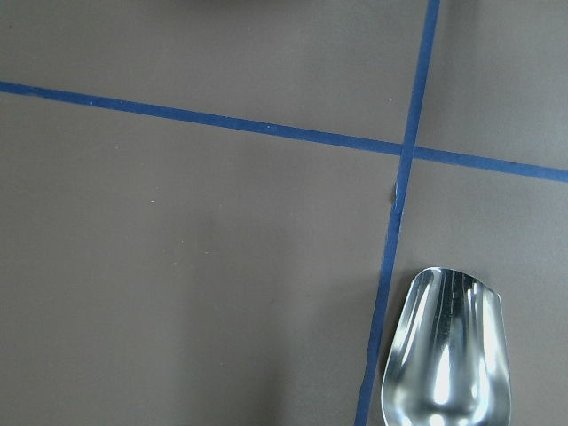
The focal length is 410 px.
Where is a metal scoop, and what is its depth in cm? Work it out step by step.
Pixel: (446, 372)
Edges: (391, 346), (505, 346)
Apparent size = 505 - 391 = 114 px
Physical size ~ 9.3 cm
Distance = focal length * physical size / apparent size = 410 * 9.3 / 114 = 33.4 cm
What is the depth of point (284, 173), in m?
0.359
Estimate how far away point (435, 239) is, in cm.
34.9
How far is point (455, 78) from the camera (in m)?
0.351
